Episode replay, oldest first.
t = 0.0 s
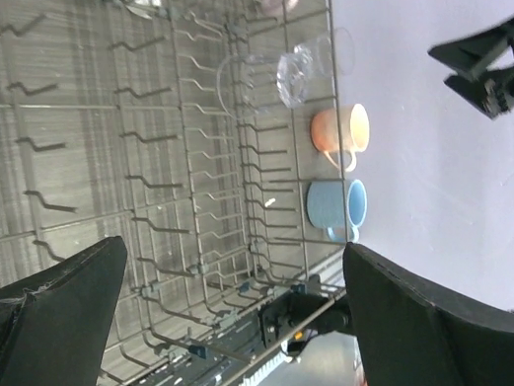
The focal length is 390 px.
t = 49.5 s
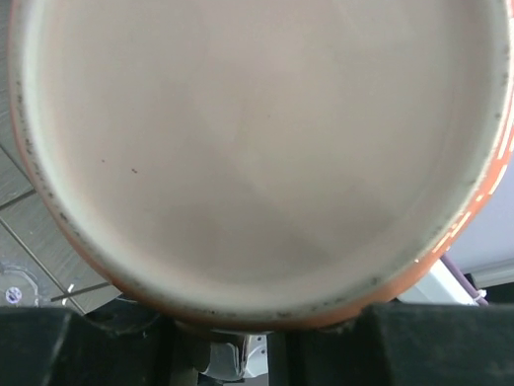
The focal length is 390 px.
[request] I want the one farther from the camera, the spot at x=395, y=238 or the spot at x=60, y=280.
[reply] spot at x=60, y=280
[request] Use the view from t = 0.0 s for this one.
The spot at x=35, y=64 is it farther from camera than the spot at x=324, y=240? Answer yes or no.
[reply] No
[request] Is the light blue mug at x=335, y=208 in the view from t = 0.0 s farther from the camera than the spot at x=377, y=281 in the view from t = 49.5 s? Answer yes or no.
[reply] Yes
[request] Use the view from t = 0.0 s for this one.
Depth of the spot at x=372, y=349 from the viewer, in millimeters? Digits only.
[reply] 117
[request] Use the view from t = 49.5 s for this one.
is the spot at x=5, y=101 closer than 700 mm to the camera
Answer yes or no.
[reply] Yes
